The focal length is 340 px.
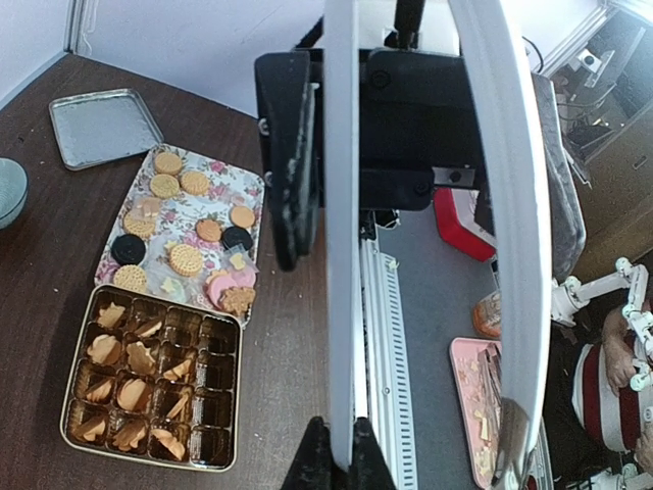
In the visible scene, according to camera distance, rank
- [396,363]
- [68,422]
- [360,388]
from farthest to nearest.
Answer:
[396,363], [360,388], [68,422]

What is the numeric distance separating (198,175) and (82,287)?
0.266 meters

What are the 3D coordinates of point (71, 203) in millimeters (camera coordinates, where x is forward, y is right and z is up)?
(392, -380, 75)

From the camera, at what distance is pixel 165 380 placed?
0.318 metres

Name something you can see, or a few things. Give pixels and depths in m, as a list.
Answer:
- flat metal lid (105, 126): 0.485 m

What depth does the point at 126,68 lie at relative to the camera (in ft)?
2.106

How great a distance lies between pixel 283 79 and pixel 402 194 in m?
0.072

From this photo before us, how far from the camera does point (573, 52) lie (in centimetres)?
54.9

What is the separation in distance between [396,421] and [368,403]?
56 millimetres

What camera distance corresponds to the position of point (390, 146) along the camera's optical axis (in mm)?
140

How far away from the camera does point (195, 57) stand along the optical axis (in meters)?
0.646

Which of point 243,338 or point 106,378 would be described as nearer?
point 106,378

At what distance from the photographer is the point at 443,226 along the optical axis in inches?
32.89

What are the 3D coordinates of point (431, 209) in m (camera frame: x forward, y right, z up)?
(0.882, 0.253, 0.122)

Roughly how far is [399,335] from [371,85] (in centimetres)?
51.9

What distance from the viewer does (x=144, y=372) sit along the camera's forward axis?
31.1cm

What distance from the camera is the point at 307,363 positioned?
0.469 metres

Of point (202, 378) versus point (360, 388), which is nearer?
point (202, 378)
